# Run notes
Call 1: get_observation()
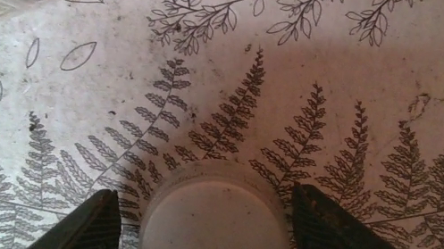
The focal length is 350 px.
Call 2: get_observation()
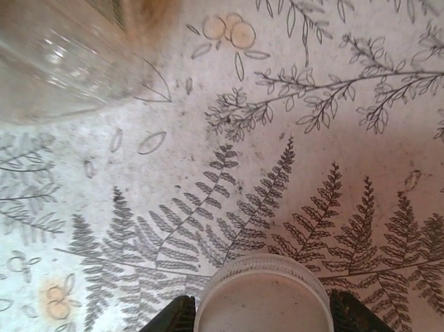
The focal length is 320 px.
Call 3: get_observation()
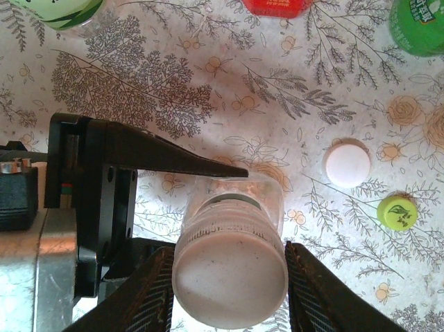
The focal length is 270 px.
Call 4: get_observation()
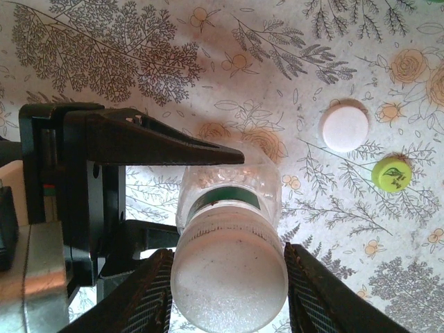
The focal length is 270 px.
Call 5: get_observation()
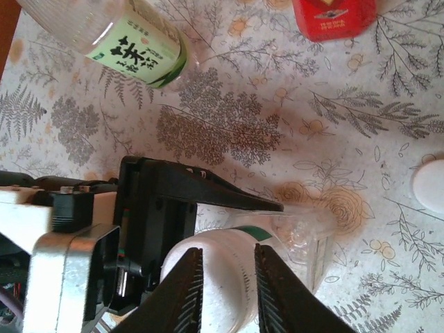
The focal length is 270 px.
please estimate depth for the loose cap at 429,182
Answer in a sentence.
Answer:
The loose cap at 429,182 sits about 19.3 cm away.
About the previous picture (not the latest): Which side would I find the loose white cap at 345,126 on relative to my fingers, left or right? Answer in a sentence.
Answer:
That's right.
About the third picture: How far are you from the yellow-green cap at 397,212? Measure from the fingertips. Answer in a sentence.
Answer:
The fingertips are 20.5 cm from the yellow-green cap at 397,212.
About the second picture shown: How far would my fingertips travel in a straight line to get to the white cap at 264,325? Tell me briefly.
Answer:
Something like 1.0 cm.
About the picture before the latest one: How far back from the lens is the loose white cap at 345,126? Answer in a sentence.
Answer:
I'd estimate 22.4 cm.
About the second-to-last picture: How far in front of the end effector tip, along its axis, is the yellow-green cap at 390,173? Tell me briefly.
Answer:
Something like 13.6 cm.
